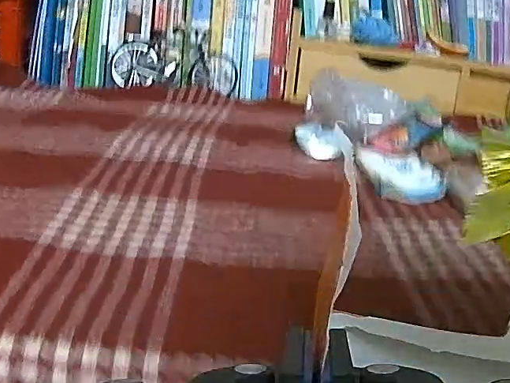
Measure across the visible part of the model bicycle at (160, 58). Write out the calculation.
Physical span ~ 17.4 cm
Opposite edges: (112, 54), (235, 65)
Span in the image = sqrt((235 - 112)**2 + (65 - 54)**2) = 123 px
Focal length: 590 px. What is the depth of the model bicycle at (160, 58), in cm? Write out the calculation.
Depth = focal length * physical span / span in the image = 590 * 17.4 / 123 = 83.5 cm
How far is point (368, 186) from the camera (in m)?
0.471
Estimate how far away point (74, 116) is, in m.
0.562
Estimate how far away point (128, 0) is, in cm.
75.9
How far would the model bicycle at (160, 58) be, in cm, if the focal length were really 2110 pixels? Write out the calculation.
Depth = focal length * physical span / span in the image = 2110 * 17.4 / 123 = 298.5 cm
